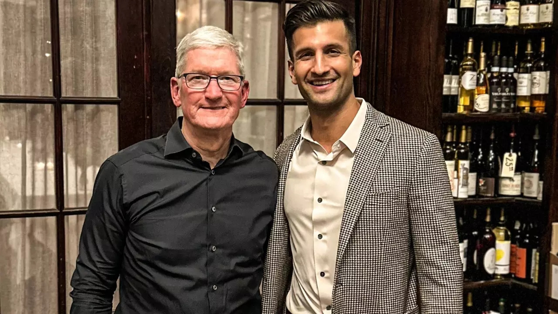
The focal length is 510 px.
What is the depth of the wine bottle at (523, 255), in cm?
237.9
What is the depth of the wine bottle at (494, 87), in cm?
231.4
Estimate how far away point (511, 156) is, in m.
2.357
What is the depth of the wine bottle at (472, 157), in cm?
244.3
